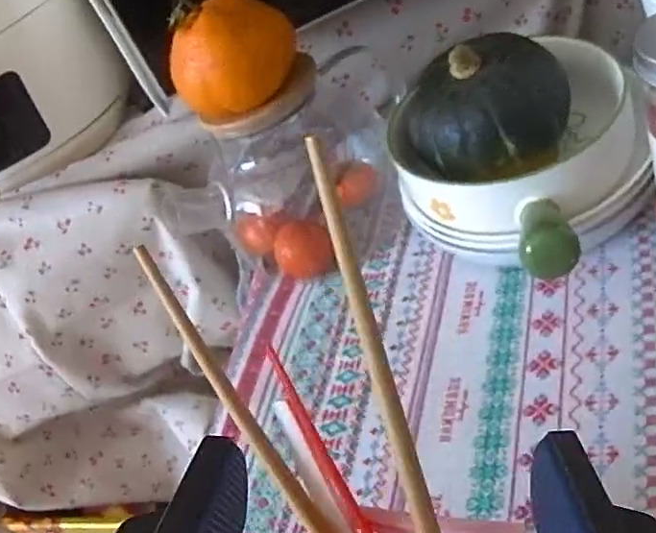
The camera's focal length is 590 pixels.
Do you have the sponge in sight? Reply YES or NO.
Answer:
NO
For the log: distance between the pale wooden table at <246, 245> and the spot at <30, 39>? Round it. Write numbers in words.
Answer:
not visible
Distance of the red utensil from the lens? Round it. Write numbers in words.
Answer:
twenty-three centimetres
From the viewpoint of this shot, is the spot at <71, 172> under 20 centimetres away? Reply YES or NO.
Answer:
NO
which one is more distant the spot at <114, 448> or the spot at <75, 288>
Answer:
the spot at <114, 448>
